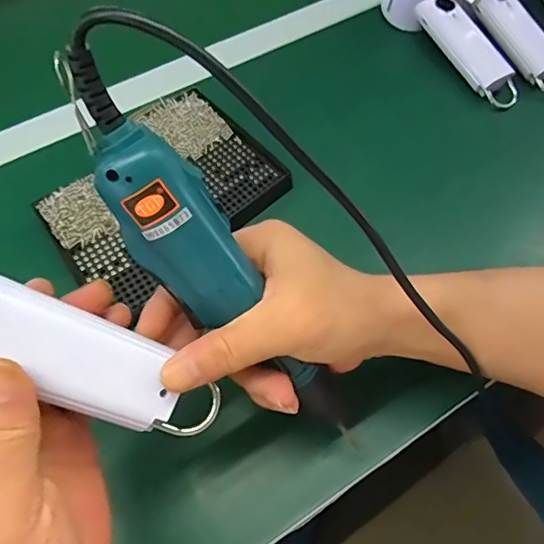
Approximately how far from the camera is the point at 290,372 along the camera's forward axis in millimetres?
267

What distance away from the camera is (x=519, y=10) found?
19.06 inches

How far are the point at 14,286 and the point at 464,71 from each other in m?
0.454

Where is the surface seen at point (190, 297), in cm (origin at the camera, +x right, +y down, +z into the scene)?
(-3.9, 1.3, 24.2)

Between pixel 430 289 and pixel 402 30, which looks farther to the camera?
pixel 402 30

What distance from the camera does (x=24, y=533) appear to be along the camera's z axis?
0.189m

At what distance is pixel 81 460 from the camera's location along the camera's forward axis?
25.8cm

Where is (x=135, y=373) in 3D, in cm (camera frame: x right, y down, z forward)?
(-6.2, 4.7, 23.0)

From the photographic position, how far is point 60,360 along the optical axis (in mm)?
216

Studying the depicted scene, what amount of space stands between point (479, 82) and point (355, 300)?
1.126 ft

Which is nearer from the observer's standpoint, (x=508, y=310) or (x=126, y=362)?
(x=126, y=362)

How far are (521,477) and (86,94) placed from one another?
3.515ft

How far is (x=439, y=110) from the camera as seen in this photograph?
0.758 m

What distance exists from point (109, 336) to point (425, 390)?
22.2 cm

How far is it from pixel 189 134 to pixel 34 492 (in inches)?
12.94

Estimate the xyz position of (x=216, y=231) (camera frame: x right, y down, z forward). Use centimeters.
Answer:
(-2.6, -1.9, 23.6)

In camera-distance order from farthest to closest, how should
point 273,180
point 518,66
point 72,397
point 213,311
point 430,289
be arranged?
1. point 518,66
2. point 273,180
3. point 430,289
4. point 213,311
5. point 72,397

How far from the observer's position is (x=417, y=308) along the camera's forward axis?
0.251 meters

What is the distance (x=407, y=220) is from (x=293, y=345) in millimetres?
776

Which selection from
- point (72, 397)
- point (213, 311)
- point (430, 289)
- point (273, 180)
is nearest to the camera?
point (72, 397)

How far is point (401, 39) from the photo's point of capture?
0.543 meters

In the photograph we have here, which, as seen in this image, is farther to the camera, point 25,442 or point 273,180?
point 273,180

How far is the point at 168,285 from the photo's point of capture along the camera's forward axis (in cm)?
24.1
